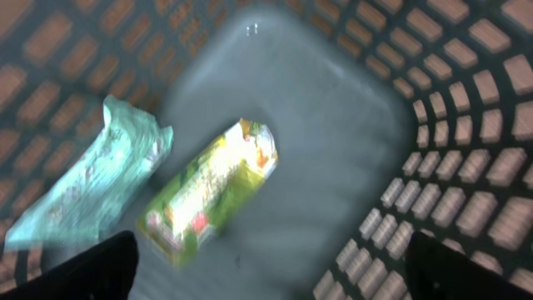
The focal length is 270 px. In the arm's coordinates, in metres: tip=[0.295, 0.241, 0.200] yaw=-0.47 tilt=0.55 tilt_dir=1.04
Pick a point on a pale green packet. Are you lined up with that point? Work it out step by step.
Pale green packet: at (72, 215)
Where the gripper would land: (259, 200)
Gap right in the image: about -0.152 m
Gap up in the image: about -0.009 m
Image right, in the arm's axes = (cos(yaw), sin(yaw)) = (cos(-0.47), sin(-0.47)) = (0.892, -0.453)
Image up, in the arm's axes = (-sin(yaw), cos(yaw)) = (0.453, 0.892)
Move = gap right * image right + gap up * image up = -0.152 * (0.892, -0.453) + (-0.009) * (0.453, 0.892) = (-0.140, 0.061) m
Target = tip + move = (0.295, 0.241) + (-0.140, 0.061) = (0.155, 0.302) m
Distance to move = sqrt((-0.140)^2 + 0.061^2) = 0.153 m
Lined up (within 0.02 m)? 0.153 >= 0.02, so no
